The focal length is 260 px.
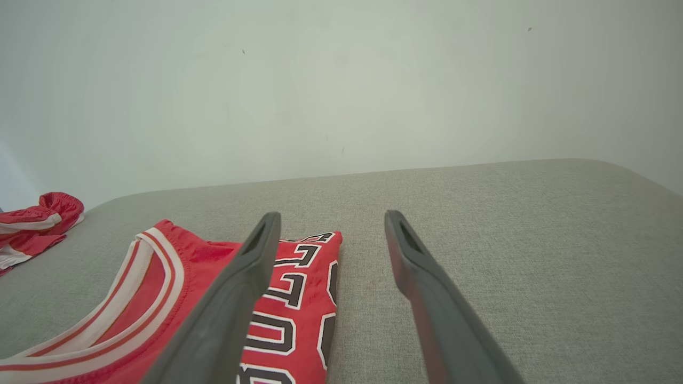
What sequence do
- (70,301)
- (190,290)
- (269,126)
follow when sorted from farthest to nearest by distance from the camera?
(269,126) > (70,301) > (190,290)

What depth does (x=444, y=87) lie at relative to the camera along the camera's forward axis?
0.524 meters

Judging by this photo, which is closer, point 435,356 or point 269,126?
point 435,356

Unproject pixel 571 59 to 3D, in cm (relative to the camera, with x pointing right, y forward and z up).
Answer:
(42.6, 46.3, 28.2)

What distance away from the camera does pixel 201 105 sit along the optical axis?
62.5 cm

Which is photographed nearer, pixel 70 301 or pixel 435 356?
pixel 435 356

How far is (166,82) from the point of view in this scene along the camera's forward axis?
2.007 feet

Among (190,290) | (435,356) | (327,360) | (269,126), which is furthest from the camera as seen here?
(269,126)

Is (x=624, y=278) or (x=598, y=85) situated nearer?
(x=624, y=278)

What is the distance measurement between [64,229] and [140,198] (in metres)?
0.135

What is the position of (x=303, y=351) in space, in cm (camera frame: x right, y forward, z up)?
(-2.7, 17.9, -9.7)

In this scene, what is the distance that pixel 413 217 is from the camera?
31.1 cm

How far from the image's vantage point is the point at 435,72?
51.4 centimetres

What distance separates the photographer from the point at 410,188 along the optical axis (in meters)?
0.382

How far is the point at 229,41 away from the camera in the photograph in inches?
21.57

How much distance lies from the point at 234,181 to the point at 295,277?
57.8cm

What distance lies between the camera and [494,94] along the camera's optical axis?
514 mm

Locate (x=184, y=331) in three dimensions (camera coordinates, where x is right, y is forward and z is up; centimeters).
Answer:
(-3.8, 6.1, -2.9)

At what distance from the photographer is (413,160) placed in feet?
1.984

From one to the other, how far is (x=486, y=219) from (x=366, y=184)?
18.3 cm

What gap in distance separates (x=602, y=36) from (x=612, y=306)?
1.739 feet

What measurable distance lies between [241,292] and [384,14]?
0.579 m

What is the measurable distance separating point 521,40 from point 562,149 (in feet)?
0.792
